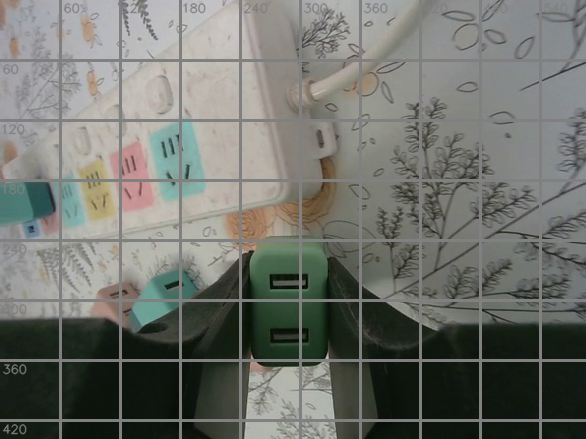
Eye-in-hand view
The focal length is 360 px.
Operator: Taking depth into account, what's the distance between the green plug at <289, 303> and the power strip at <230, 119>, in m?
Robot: 0.075 m
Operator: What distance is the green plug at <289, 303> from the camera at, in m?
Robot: 0.120 m
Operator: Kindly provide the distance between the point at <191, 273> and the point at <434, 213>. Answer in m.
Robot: 0.155 m
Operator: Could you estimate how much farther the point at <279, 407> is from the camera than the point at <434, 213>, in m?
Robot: 0.070 m
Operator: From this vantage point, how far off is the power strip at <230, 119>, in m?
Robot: 0.143 m
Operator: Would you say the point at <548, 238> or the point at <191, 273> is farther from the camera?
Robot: The point at <191, 273>
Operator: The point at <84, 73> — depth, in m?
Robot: 0.258 m
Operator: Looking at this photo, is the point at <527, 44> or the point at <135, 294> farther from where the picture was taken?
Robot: The point at <135, 294>
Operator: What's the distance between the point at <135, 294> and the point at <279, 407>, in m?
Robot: 0.139 m
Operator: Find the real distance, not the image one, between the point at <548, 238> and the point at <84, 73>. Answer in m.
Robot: 0.296 m
